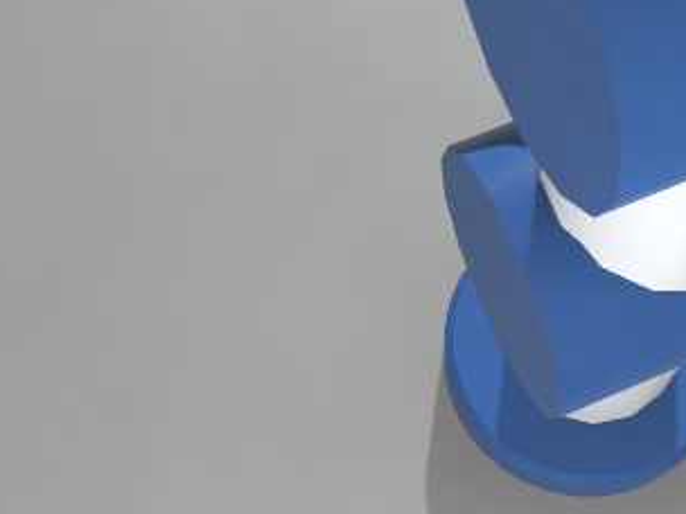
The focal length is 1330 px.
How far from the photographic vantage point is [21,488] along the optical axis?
64.8 centimetres

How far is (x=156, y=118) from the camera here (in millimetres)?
712

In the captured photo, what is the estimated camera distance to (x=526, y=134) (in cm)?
36.0

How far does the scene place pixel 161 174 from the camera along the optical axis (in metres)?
0.701

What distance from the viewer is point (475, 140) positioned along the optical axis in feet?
1.542

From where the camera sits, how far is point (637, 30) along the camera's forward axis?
10.68 inches
